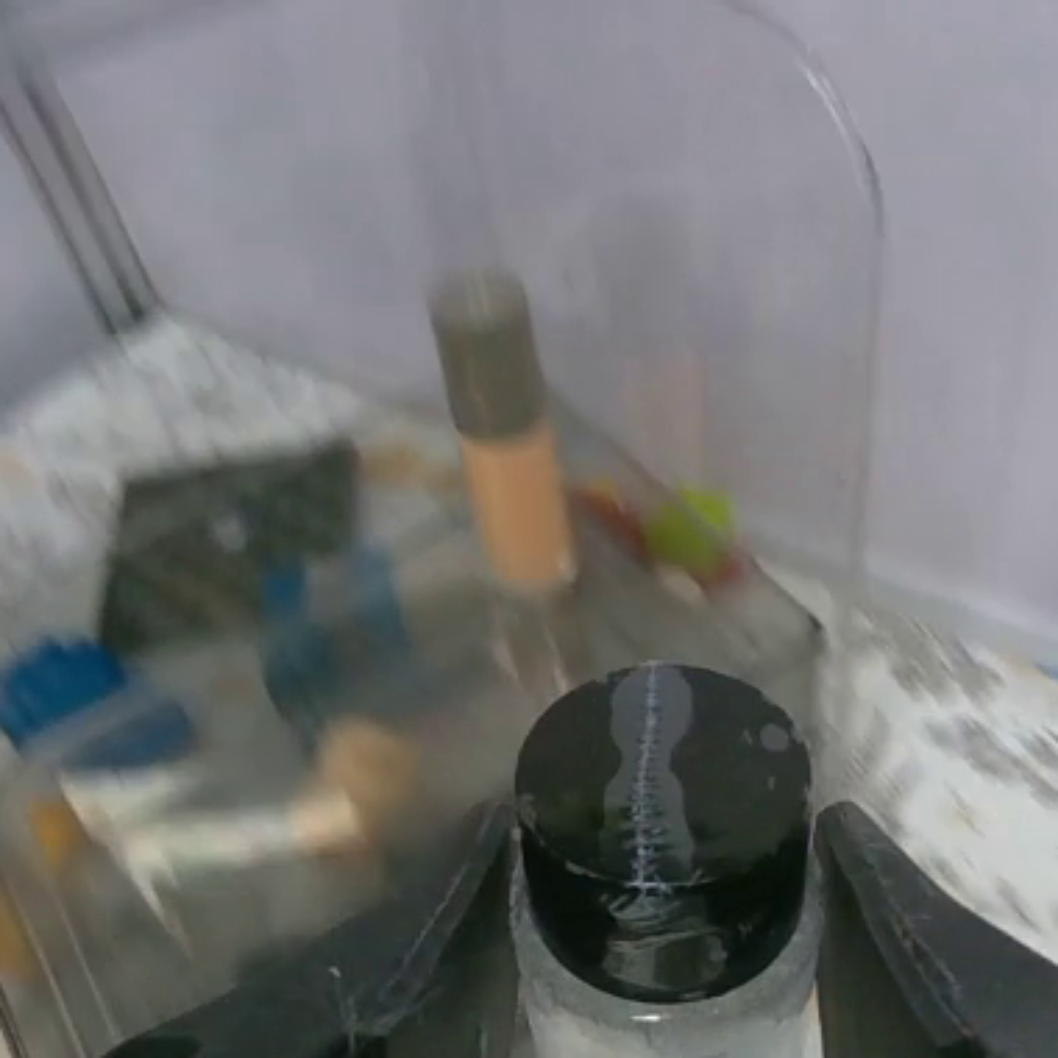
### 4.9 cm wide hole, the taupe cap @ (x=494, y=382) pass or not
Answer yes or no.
yes

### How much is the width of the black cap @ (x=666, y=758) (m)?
approx. 0.027 m

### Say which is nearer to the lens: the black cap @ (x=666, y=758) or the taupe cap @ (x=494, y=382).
the black cap

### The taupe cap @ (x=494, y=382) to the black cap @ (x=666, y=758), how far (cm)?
approx. 27.4 cm

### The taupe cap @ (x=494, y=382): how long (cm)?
approx. 5.1 cm

